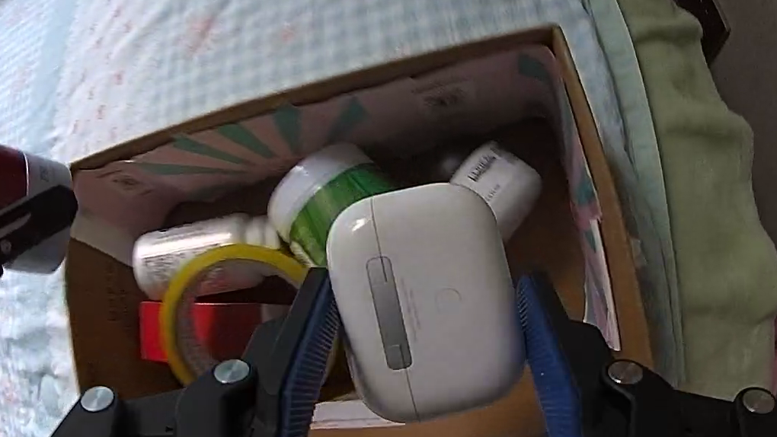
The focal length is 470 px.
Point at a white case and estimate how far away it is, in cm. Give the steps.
Location: (427, 298)
Opposite edges: (341, 319), (511, 283)
Span in pixels = √((511 - 341)² + (319 - 283)²) = 174 px
Real span ≈ 4.0 cm
Depth = focal length × real span / span in pixels = 470 × 4.0 / 174 = 10.8 cm
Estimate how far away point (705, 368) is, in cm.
22.3
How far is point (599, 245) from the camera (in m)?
0.180
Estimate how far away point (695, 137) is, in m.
0.263
